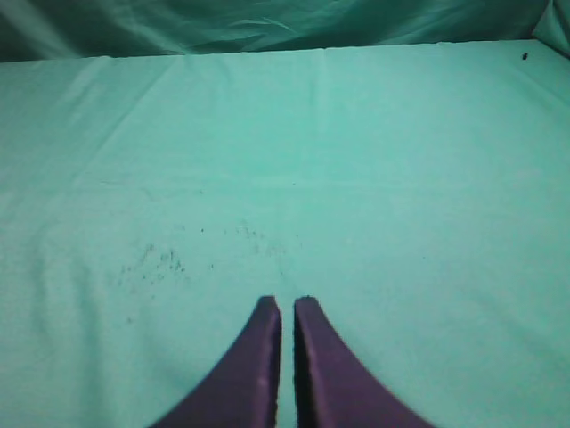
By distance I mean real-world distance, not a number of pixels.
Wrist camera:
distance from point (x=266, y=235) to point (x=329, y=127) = 17.1 cm.
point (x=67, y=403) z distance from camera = 24.3 cm.
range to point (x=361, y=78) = 54.7 cm.
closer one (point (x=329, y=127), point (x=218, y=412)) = Point (x=218, y=412).
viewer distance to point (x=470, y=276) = 29.0 cm.
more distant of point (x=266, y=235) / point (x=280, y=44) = Point (x=280, y=44).
